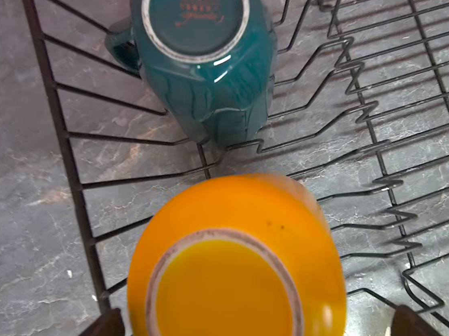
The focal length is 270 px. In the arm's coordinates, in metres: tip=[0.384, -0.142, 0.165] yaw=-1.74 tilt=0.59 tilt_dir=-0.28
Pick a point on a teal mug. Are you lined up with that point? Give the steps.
Teal mug: at (204, 45)
Spot straight below the gripper: (257, 320)
Offset right in the image ≈ -0.021 m
Offset up in the image ≈ 0.102 m
Image right, in the arm's axes = (cos(yaw), sin(yaw)) = (cos(-1.74), sin(-1.74)) = (-0.168, -0.986)
Image up, in the arm's axes = (-sin(yaw), cos(yaw)) = (0.986, -0.168)
Move = offset right × image right + offset up × image up = -0.021 × (-0.168, -0.986) + 0.102 × (0.986, -0.168) = (0.104, 0.004) m
New position = tip + move = (0.384, -0.142) + (0.104, 0.004) = (0.488, -0.138) m
Length of the move = √(0.104² + 0.004²) = 0.104 m
Lined up (within 0.02 m)? 0.104 ≥ 0.02, so no
